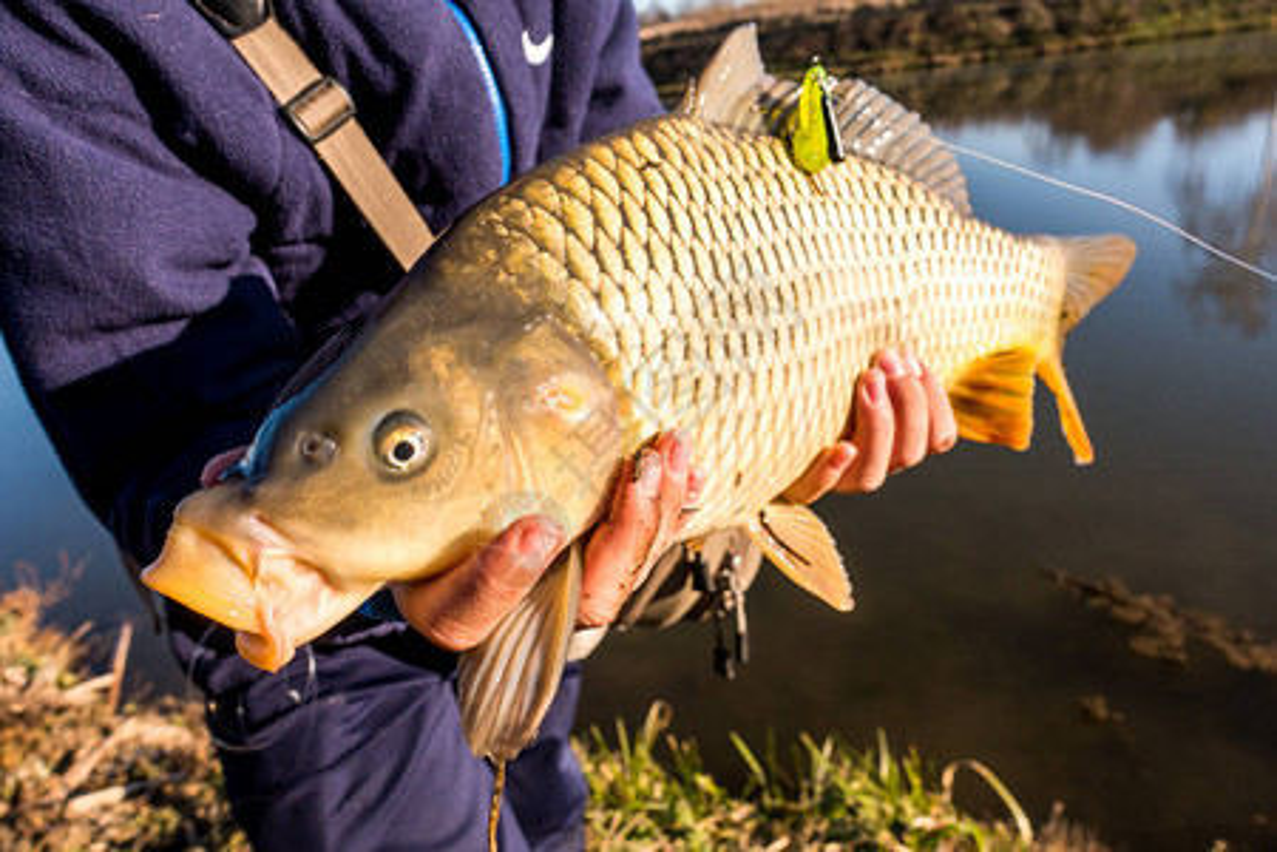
Could you estimate how far the green fishing lure at (815, 123) is from the camera, in cm?
=> 54.0 centimetres
Could you estimate how far the surface at (361, 566) is from the camera, in cm?
=> 40.0 centimetres
Could you estimate how far the surface at (551, 413) is from the camera, in cm?
=> 42.9 centimetres
Could you estimate how far the surface at (1110, 251) is from the camera, in cm?
=> 71.0 centimetres
Could you estimate how far the surface at (844, 438) is from the camera, in cm?
=> 59.9 centimetres
